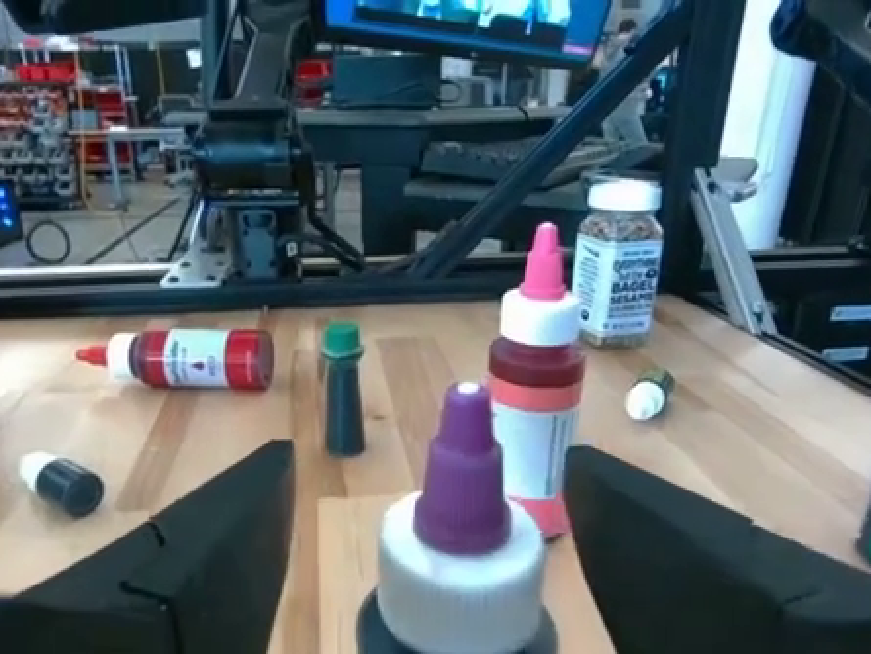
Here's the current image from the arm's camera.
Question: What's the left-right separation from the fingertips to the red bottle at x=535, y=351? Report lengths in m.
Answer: Right 0.045 m.

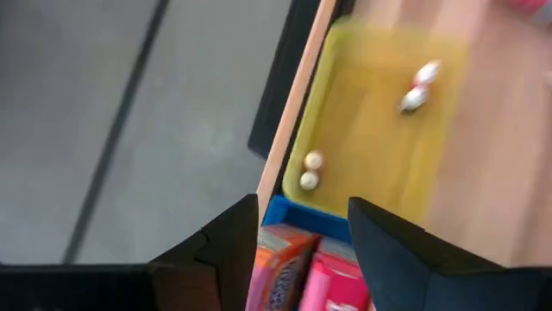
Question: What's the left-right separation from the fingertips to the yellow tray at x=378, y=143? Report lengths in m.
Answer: Right 0.101 m.

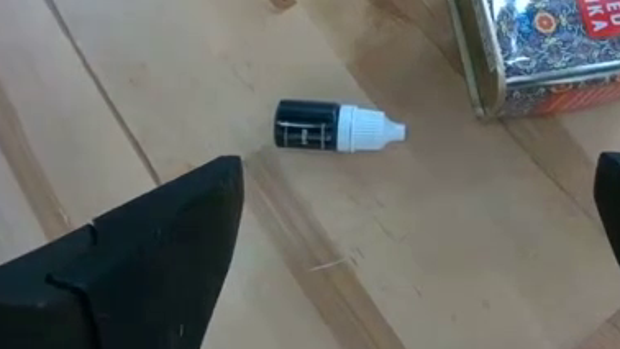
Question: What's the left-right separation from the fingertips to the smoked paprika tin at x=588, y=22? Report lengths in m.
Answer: Right 0.059 m.

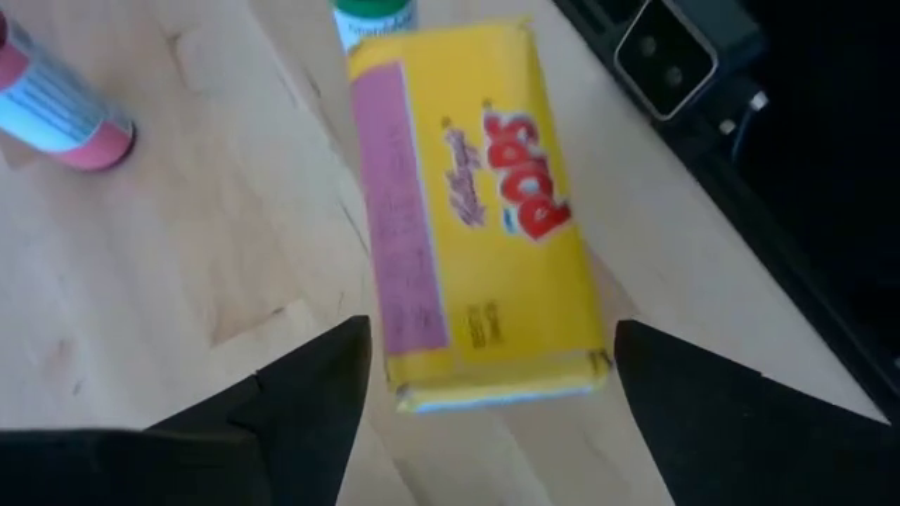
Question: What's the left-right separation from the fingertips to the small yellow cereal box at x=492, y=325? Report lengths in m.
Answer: Left 0.003 m.

